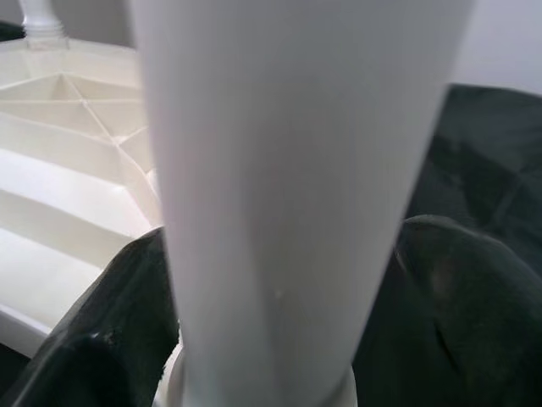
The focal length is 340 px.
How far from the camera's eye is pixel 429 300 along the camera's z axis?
0.261 ft

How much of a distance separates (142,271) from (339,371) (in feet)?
0.149

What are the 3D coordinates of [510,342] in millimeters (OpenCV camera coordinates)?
(46, 28, 66)

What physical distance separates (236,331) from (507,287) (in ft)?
0.167

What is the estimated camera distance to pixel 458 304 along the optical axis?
74mm

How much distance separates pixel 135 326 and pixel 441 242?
6.4 cm

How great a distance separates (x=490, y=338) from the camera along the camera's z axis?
7.2 cm

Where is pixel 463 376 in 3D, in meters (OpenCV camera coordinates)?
(0.043, 0.039, 0.075)

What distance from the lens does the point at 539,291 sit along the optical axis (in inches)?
2.38

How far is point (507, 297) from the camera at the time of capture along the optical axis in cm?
6.3

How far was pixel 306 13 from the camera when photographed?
6.7cm

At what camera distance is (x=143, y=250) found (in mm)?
68

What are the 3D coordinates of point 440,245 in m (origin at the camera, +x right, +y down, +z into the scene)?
(0.037, 0.010, 0.075)

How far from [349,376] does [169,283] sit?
0.164 ft

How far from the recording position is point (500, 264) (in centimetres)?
6.6

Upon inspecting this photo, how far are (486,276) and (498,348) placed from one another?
0.053 ft

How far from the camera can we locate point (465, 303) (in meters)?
0.072
